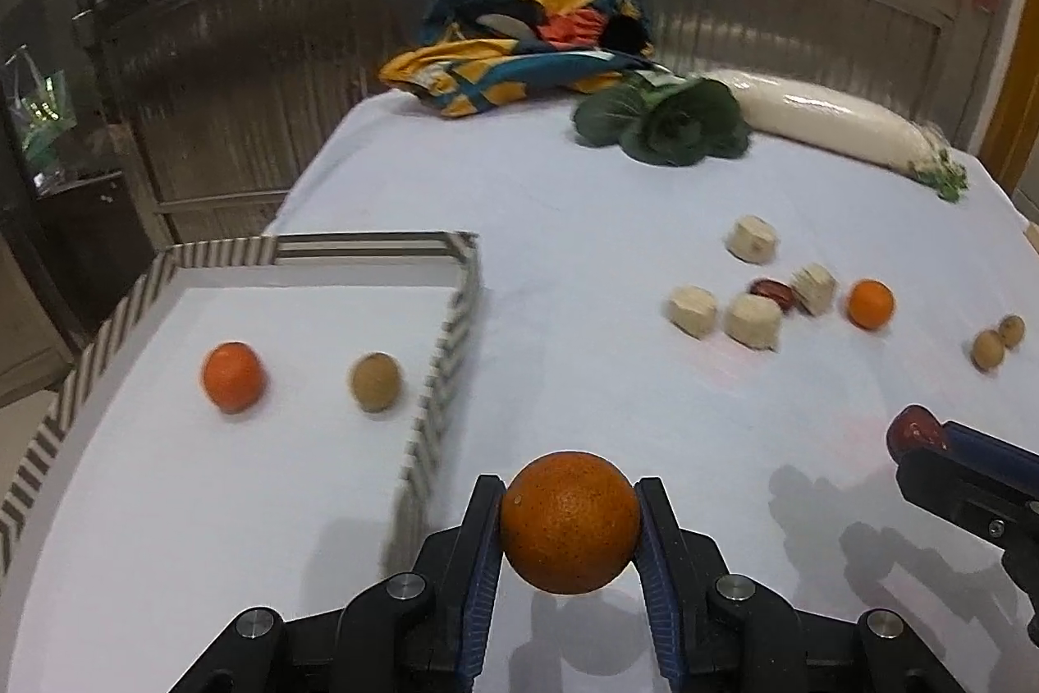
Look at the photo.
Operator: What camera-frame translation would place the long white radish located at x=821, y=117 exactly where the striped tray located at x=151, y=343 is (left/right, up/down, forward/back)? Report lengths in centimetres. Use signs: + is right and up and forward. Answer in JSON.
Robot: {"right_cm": -53.6, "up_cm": -25.0, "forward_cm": -18.8}
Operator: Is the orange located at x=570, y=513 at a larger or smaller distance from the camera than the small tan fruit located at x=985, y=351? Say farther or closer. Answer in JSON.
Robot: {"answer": "closer"}
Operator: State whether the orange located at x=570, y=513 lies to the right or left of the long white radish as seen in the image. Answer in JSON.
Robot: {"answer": "left"}
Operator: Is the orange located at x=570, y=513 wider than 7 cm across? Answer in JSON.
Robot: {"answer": false}
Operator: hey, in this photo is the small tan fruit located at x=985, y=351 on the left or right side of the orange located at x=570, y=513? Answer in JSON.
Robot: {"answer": "right"}
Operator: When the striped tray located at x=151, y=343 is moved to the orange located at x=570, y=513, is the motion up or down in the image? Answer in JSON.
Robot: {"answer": "down"}
